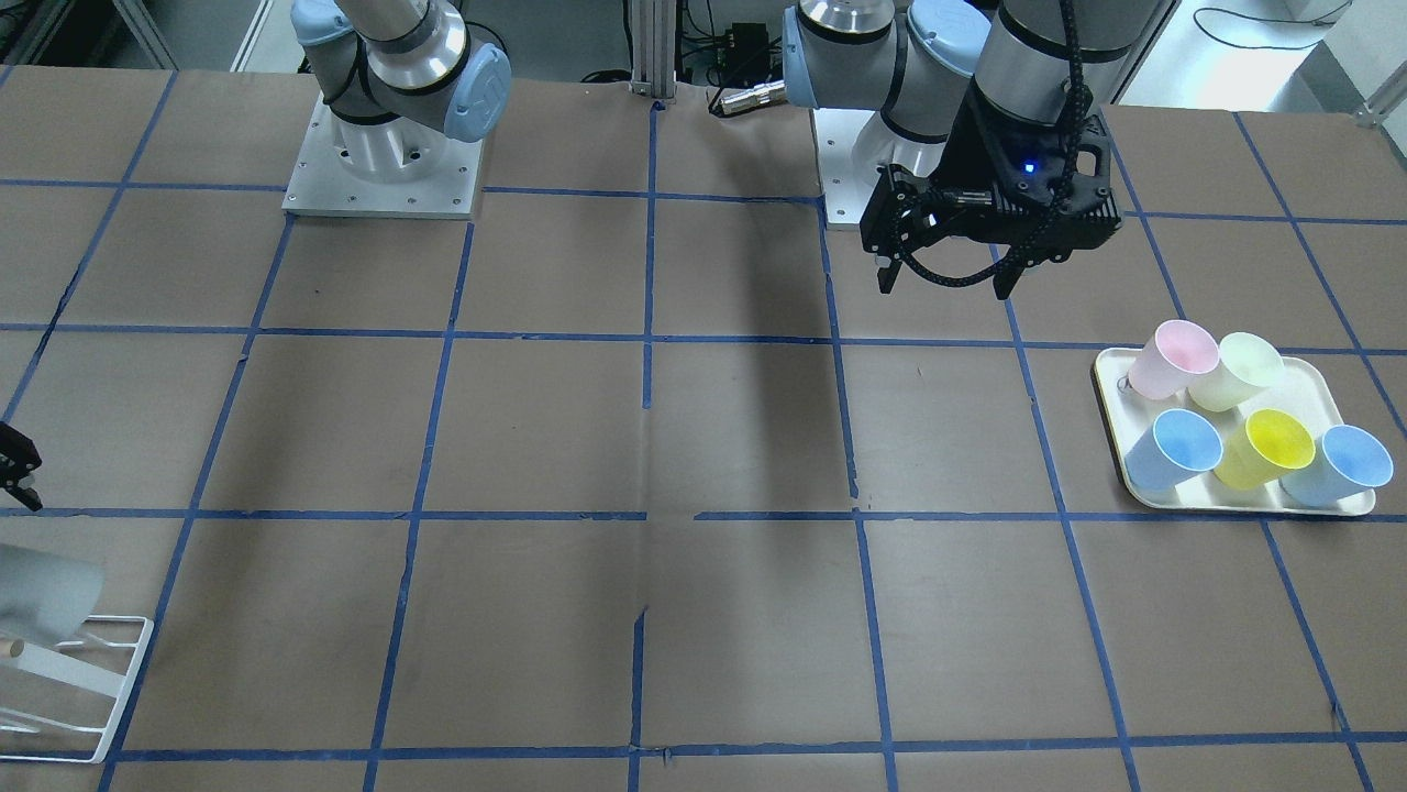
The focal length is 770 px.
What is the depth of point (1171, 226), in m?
1.103
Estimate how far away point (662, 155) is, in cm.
113.1
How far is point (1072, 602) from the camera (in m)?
0.827
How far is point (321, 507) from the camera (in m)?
0.837
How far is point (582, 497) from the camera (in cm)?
85.9
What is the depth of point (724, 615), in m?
0.800
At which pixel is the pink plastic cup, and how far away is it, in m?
(1177, 351), 0.942 m
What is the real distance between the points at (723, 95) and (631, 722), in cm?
89.6
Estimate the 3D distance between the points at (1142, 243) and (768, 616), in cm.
77.0
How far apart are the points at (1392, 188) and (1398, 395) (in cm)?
39.0
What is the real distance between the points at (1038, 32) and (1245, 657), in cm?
72.7
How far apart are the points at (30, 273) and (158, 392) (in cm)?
26.9
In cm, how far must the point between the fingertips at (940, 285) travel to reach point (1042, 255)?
7.5
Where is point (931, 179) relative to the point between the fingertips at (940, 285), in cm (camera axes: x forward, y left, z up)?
-8.3, 3.1, 5.8
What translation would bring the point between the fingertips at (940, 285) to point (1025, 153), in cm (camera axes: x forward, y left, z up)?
-15.0, -0.4, 5.5
